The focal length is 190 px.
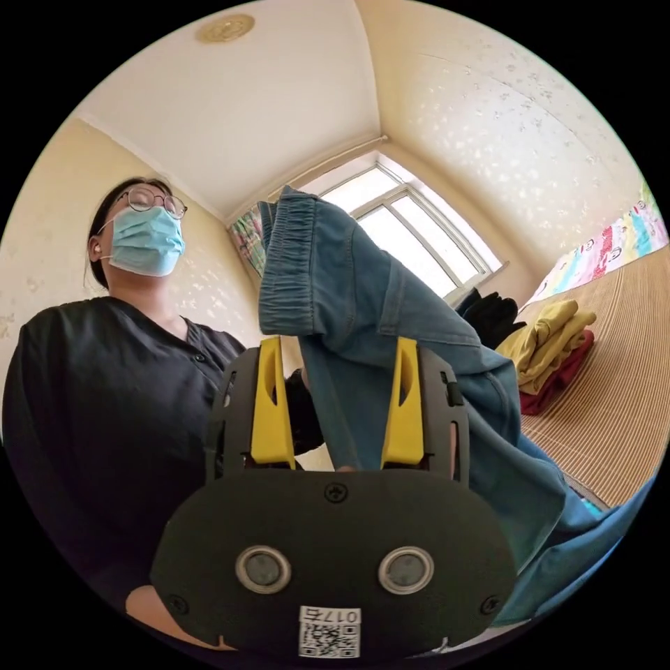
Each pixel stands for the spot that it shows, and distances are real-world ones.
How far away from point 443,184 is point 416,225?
2.052 ft

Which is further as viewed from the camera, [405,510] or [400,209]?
[400,209]

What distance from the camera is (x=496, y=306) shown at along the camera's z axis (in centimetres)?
52.3

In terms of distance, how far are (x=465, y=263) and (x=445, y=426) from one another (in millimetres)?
2329

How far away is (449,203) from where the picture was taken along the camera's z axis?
1576 mm

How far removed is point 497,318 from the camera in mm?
507

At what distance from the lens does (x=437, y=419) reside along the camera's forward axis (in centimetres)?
6.7

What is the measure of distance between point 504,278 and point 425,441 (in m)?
2.164

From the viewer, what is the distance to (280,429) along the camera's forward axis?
67mm

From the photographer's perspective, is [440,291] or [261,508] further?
[440,291]

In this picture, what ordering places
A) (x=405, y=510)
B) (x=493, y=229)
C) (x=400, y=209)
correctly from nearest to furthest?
(x=405, y=510)
(x=493, y=229)
(x=400, y=209)

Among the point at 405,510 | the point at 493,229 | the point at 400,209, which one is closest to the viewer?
the point at 405,510

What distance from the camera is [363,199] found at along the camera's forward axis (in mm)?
2073

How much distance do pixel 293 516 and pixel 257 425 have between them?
37 mm

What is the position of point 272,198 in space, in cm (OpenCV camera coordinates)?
(-77.9, -179.9, 199.7)

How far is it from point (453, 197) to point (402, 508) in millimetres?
2571

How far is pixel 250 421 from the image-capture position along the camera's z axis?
6.8 centimetres

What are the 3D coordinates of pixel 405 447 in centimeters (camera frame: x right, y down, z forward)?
(2.5, 3.7, 6.0)

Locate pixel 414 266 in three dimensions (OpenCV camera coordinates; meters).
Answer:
(0.841, -0.784, 1.865)

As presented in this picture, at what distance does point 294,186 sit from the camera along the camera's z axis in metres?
1.975

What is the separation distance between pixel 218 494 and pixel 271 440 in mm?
27

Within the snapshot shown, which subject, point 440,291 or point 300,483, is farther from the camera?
point 440,291

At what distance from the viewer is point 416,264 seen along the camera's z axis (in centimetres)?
185.7
